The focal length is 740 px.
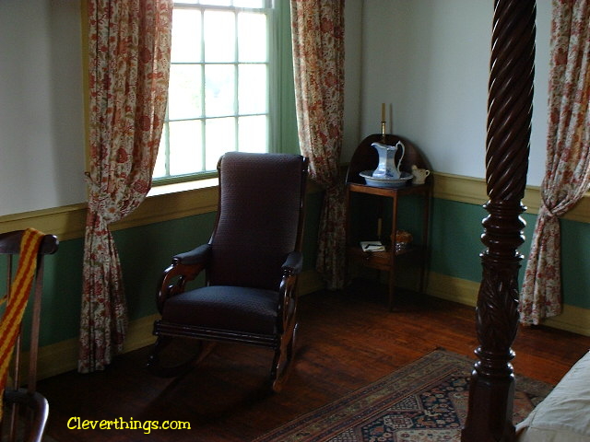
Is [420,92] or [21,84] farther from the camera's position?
[420,92]

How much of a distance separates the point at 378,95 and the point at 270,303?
2250 mm

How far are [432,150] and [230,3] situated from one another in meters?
1.66

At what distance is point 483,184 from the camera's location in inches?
186

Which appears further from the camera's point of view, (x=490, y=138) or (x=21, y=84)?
(x=21, y=84)

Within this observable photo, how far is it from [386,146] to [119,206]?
1.91 metres

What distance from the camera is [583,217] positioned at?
14.1ft

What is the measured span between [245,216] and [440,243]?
5.39 feet

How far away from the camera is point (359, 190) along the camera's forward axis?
16.1 feet

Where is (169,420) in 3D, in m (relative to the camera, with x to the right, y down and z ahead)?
(-0.56, 0.89, 3.30)

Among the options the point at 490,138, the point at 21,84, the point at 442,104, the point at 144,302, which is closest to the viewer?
the point at 490,138

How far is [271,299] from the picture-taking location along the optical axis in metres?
3.59

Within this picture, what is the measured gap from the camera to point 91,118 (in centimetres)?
359

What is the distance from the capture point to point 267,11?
4.64m

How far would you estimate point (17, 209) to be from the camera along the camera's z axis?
3.50 meters

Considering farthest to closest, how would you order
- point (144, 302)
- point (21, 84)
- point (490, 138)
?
point (144, 302) > point (21, 84) > point (490, 138)

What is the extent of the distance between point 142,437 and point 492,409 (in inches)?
66.9

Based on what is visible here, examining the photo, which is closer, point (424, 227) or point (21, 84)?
point (21, 84)

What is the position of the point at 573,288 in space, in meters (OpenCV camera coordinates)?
(1.67, 0.41, 4.42)

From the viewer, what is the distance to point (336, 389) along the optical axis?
365 cm

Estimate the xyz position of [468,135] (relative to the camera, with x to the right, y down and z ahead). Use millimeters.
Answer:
(1130, -554, 4797)

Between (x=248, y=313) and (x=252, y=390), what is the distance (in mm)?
440

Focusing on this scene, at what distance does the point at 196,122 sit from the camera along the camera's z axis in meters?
4.36
